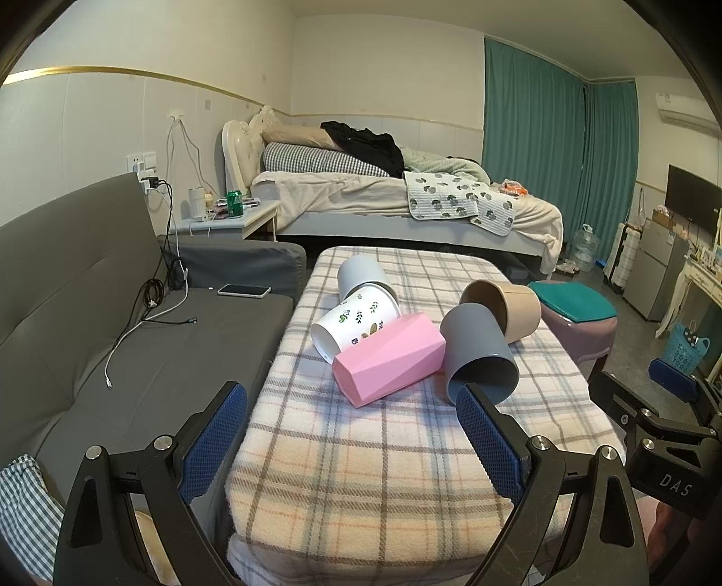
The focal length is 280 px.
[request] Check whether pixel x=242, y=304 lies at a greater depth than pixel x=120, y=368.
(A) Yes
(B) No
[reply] A
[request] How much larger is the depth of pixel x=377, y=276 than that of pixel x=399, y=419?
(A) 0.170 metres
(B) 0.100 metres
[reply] B
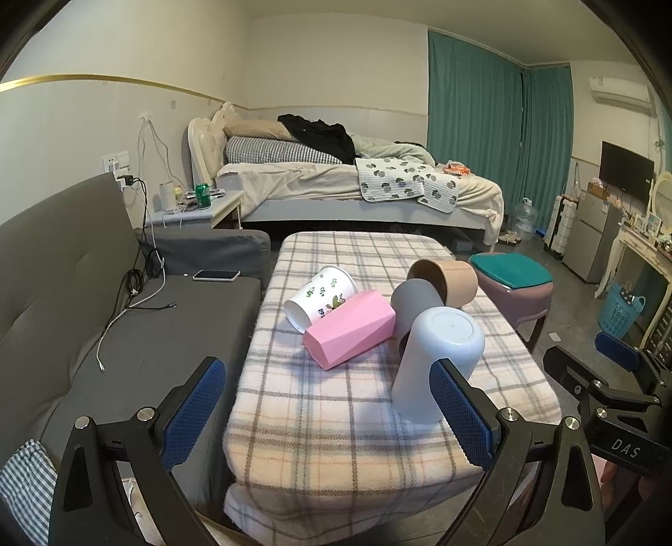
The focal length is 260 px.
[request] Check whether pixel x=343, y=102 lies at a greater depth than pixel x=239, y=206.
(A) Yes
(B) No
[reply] A
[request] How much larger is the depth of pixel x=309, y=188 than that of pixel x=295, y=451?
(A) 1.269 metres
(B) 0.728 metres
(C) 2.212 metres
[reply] A
